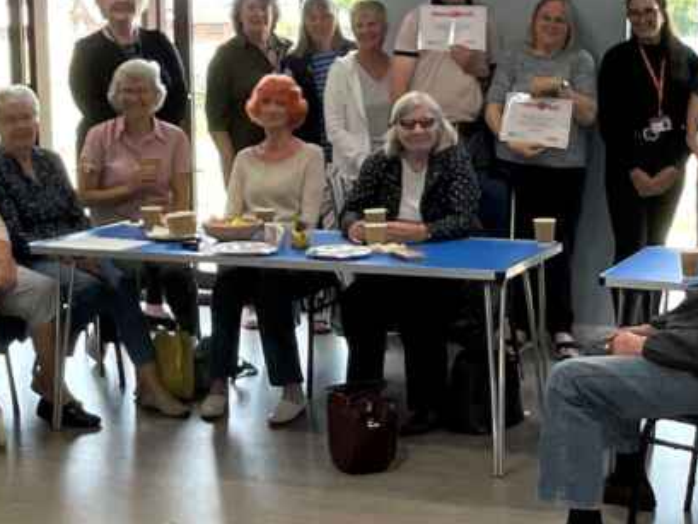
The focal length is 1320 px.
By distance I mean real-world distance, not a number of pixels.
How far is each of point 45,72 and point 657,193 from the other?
144 inches

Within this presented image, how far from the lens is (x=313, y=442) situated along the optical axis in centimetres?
443

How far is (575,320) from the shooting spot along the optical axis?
6.08 m

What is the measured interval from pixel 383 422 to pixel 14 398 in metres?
1.18

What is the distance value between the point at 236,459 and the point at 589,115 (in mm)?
2066

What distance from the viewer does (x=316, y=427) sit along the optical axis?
15.0 feet

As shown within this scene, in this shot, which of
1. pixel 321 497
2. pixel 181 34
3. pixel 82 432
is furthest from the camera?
pixel 181 34

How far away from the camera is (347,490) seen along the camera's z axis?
13.1 feet

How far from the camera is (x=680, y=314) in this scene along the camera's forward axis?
128 inches

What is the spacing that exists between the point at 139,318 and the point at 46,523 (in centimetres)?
114

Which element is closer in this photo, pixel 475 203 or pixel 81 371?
pixel 475 203

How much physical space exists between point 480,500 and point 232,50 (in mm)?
2468

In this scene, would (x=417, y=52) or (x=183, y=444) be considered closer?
(x=183, y=444)

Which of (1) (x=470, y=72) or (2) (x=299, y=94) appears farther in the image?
(1) (x=470, y=72)

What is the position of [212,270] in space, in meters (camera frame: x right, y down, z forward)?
(-0.67, 0.04, 6.73)

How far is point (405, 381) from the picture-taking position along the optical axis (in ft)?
16.3

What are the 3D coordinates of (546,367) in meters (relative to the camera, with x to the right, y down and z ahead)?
(0.77, 0.41, 5.15)

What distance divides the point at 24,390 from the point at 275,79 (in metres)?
1.57

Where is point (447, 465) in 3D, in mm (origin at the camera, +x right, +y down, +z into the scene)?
(313, 634, 4184)

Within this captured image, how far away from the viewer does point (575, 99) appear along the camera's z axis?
5286 mm

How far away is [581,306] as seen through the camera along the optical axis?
6.06m

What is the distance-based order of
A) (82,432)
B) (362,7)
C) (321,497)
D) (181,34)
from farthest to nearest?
(181,34) → (362,7) → (82,432) → (321,497)

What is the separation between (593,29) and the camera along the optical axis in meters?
5.78
